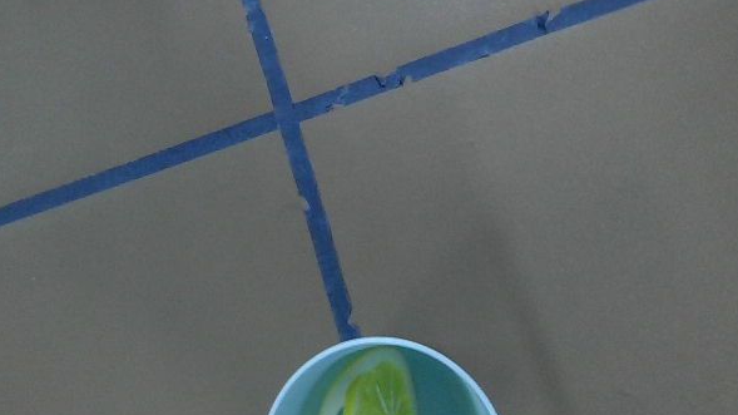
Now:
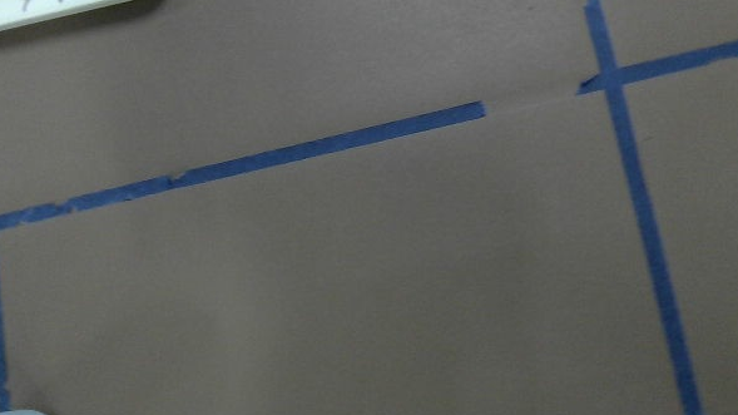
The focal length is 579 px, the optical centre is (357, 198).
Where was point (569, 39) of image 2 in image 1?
out of view
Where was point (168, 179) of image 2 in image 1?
[537, 23]
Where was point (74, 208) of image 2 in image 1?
[408, 78]
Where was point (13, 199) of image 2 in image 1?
[318, 79]
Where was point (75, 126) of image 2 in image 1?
out of view
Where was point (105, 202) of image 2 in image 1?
[452, 64]
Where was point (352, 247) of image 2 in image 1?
out of view
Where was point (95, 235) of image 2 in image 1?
[445, 107]
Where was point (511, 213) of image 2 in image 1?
out of view
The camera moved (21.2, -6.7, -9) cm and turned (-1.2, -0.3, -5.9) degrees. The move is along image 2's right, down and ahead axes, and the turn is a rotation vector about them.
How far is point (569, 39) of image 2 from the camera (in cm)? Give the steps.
In image 1: out of view, so can't triangulate
Depth by eye ≈ 33.3 cm
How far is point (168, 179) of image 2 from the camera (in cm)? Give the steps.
In image 1: (537, 23)
Lens distortion: small
Without the rotation = (537, 23) rotated by (1.2, 0.3, 5.9) degrees = (559, 29)
Shift in x = 559 - 168 = 391 px
Pixels from centre = 559 - 357 = 202 px
Depth = (focal length · move right - pixels from centre · move ahead) / shift = (579 · 21.2 - 202 · (-9)) / 391 = (12274.8 - (-1818)) / 391 = 14092.8 / 391 = 36.0 cm
